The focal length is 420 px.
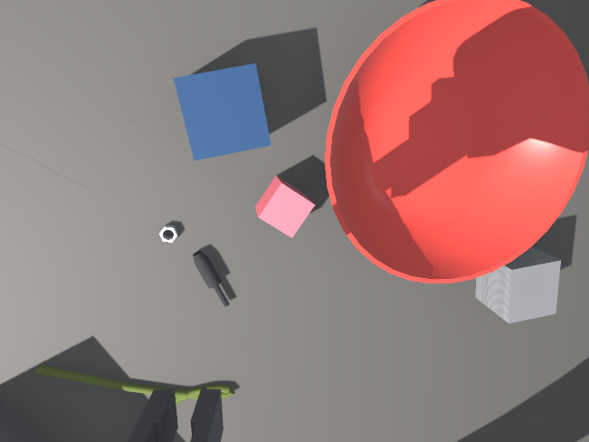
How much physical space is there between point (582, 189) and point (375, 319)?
0.181 metres

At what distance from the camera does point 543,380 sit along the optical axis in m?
0.360

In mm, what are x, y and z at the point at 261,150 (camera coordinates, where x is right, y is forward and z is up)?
(-21, 262, 44)

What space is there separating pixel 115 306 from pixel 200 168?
0.358 ft

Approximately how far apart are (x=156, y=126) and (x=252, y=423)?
0.231 m

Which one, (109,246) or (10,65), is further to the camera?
(109,246)

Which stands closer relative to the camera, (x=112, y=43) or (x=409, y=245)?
(x=112, y=43)

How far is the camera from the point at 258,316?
294mm

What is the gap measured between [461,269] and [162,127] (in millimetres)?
209

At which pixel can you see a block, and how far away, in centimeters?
(522,287), 27.9 centimeters

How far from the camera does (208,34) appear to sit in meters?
0.238

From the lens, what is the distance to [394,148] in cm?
27.2

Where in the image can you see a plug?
(209, 274)

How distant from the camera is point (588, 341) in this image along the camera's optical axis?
0.356m

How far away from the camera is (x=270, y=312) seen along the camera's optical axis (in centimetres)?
29.5

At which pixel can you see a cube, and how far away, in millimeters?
(283, 206), 249 millimeters

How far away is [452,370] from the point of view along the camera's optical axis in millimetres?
339

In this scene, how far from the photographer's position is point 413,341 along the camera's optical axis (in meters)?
0.324

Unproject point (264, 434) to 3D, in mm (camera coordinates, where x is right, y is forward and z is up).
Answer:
(-24, 325, -168)

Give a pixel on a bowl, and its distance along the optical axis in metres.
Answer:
(458, 138), 0.278 metres

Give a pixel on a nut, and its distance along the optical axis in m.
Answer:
[168, 238], 0.264 m
